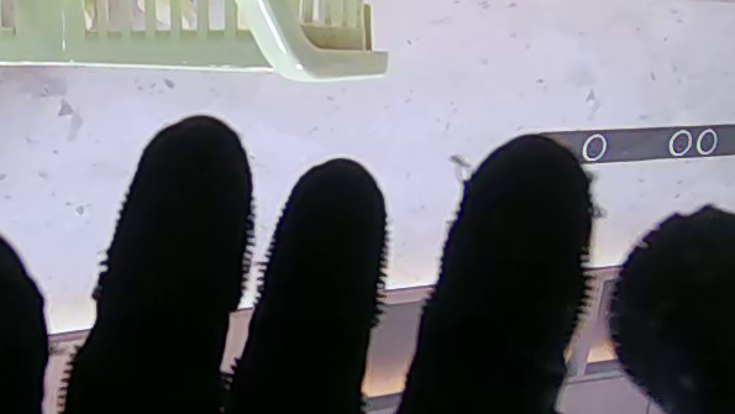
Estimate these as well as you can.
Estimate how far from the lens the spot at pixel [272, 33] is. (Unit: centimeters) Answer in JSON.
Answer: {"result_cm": 25.4}
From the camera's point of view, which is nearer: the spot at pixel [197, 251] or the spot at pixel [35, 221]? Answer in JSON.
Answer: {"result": "spot at pixel [197, 251]"}
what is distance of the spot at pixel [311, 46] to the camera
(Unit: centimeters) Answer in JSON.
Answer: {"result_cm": 27.8}
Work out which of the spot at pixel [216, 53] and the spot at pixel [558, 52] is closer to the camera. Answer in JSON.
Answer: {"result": "spot at pixel [216, 53]"}
